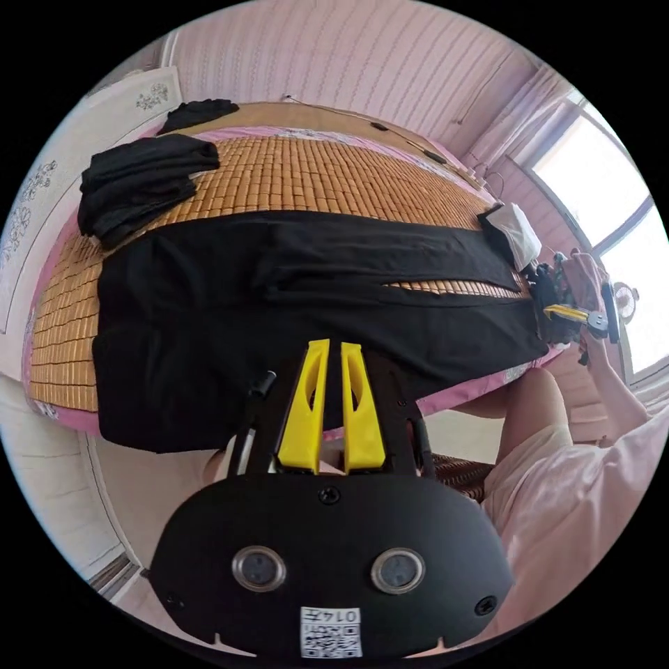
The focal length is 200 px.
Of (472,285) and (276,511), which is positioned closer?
(276,511)

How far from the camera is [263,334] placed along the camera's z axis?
0.759 feet

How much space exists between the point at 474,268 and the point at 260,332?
0.531 metres

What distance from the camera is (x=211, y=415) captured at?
19.3 centimetres

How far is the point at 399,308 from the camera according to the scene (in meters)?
0.302

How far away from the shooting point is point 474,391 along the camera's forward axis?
340 mm

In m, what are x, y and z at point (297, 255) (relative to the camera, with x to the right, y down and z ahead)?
(-0.057, -0.126, 0.270)

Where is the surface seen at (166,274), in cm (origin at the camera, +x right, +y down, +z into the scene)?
(-25.3, -9.9, 21.5)

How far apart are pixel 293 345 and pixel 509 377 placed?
528 mm

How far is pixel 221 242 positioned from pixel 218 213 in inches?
4.09

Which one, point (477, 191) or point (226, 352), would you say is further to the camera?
point (477, 191)

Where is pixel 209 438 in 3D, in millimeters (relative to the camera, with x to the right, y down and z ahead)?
(-150, 115, 185)

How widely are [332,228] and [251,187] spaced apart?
0.218 meters

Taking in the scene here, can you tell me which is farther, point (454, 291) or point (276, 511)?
point (454, 291)

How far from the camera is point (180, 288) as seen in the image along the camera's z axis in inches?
8.49

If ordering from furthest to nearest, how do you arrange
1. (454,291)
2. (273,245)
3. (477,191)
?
(477,191) → (454,291) → (273,245)

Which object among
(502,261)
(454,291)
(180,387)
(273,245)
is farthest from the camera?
(502,261)

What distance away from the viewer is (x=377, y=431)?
0.228 ft

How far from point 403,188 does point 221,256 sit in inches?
22.41

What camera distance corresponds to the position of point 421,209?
0.464 metres

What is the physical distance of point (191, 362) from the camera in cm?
19.8

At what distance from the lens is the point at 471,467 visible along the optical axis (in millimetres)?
382

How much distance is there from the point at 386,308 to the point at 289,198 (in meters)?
0.302
